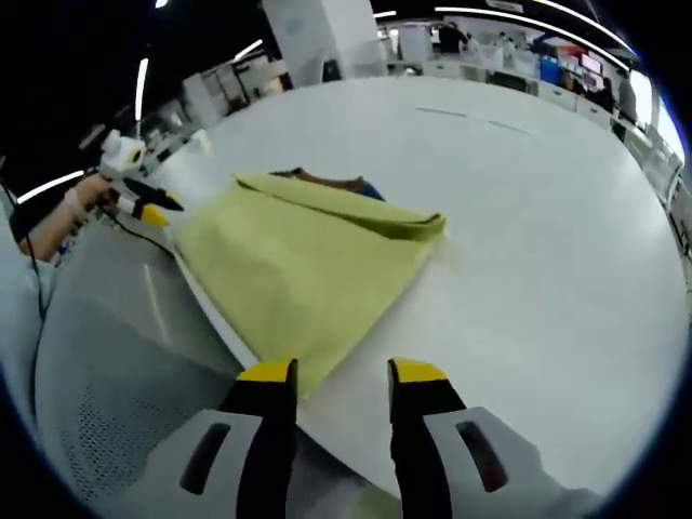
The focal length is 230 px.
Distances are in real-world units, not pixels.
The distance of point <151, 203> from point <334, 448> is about 44 centimeters.
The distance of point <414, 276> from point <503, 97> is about 77 centimeters.
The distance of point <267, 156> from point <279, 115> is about 44 centimeters.
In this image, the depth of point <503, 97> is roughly 46 centimeters.
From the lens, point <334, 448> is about 11 centimeters away.
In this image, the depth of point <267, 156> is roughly 43 centimeters.
